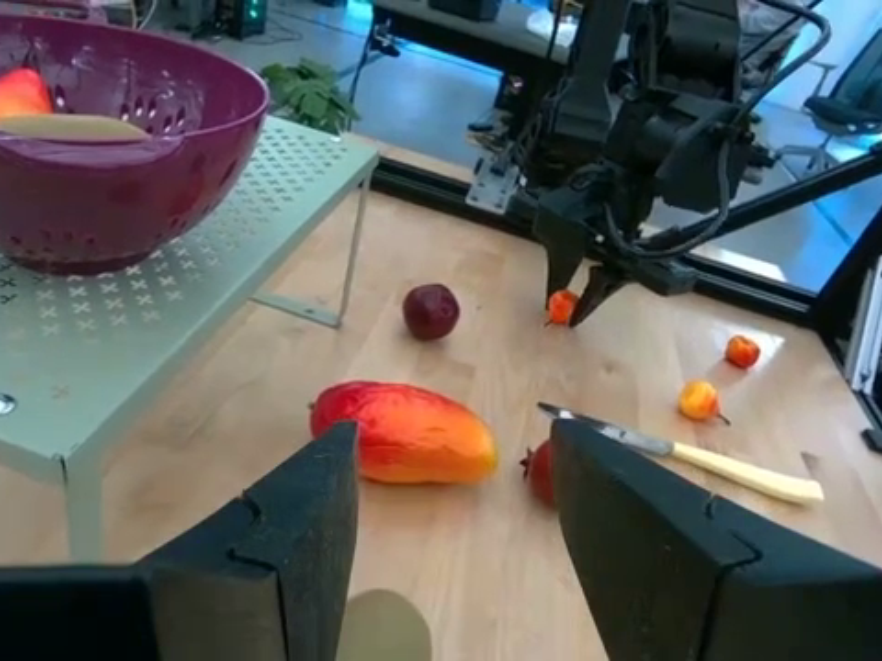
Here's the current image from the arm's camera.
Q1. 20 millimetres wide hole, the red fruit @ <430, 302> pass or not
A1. nope

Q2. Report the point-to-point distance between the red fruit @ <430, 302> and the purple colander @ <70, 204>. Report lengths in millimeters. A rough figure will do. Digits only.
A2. 332

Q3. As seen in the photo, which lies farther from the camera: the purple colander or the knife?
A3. knife

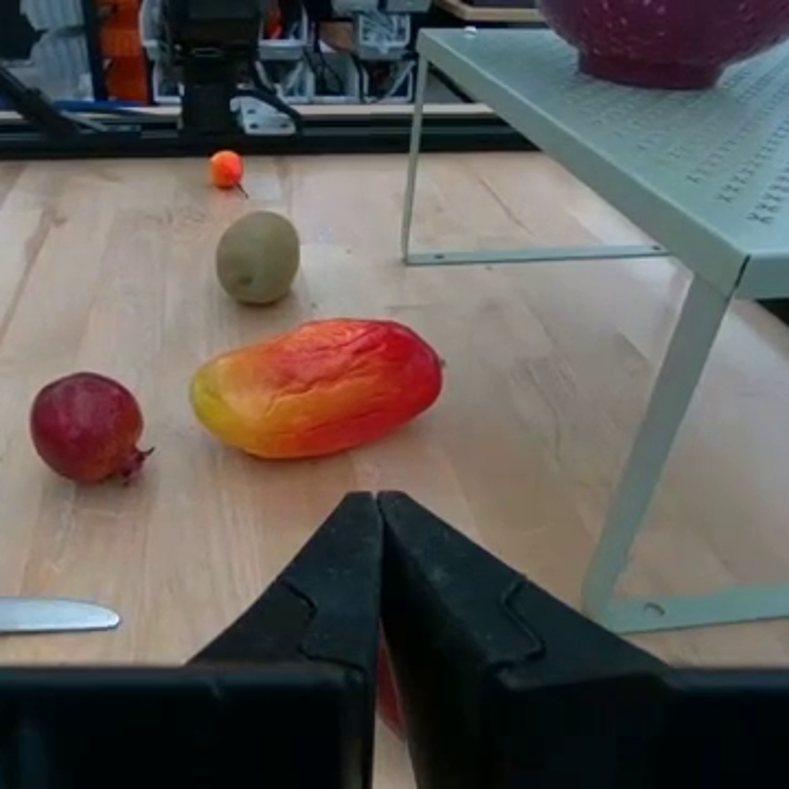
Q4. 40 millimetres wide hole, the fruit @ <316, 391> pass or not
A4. nope

